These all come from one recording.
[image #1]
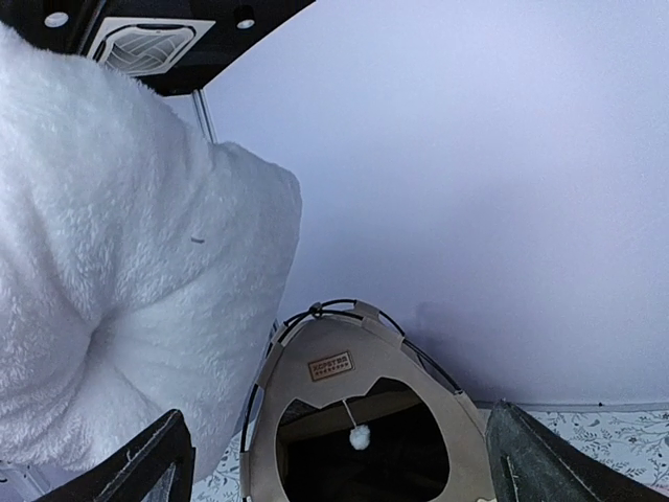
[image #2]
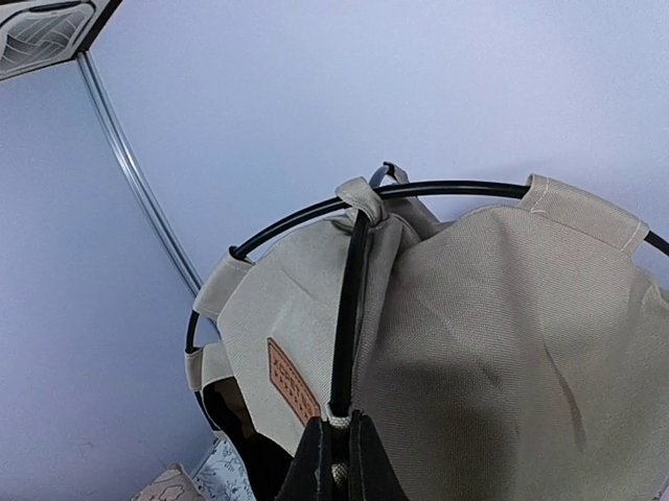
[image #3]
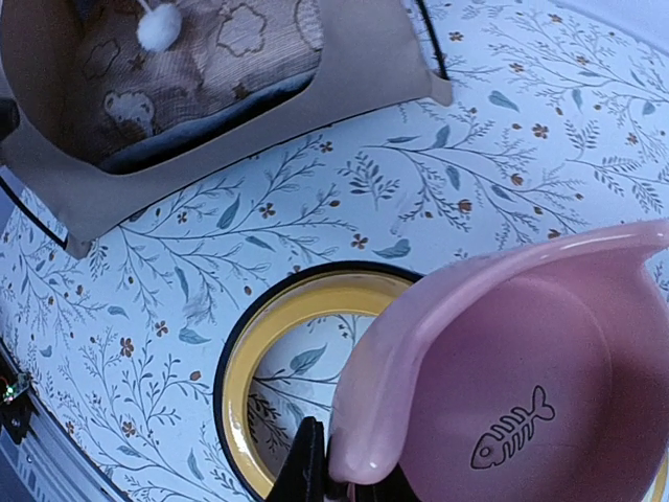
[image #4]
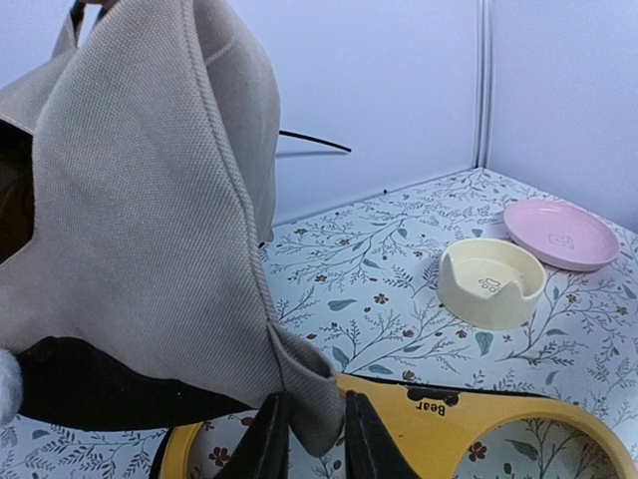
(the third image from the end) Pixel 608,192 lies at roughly 0.37 m from the camera.
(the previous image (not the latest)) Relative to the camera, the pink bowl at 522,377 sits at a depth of 0.13 m.
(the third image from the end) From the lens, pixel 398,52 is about 0.41 m away.
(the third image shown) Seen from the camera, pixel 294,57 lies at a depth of 0.26 m.
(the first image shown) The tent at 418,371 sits 0.47 m from the camera.
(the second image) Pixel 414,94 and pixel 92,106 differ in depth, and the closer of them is pixel 414,94.
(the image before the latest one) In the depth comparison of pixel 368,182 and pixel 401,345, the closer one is pixel 401,345.
